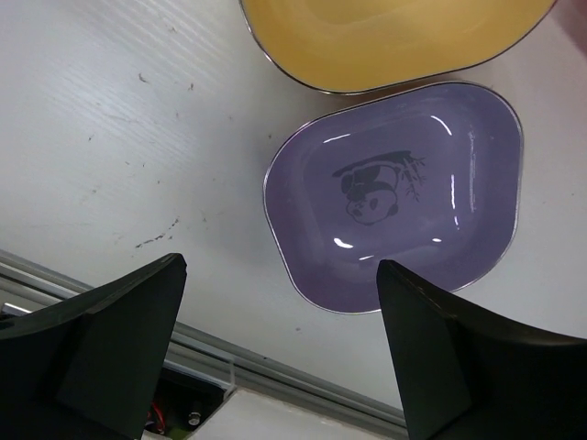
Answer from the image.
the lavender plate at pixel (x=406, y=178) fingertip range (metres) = 0.124
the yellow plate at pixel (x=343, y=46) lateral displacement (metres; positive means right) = 0.031
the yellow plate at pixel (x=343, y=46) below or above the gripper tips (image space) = above
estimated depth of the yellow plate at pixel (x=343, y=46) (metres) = 0.183
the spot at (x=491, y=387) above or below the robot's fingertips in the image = below
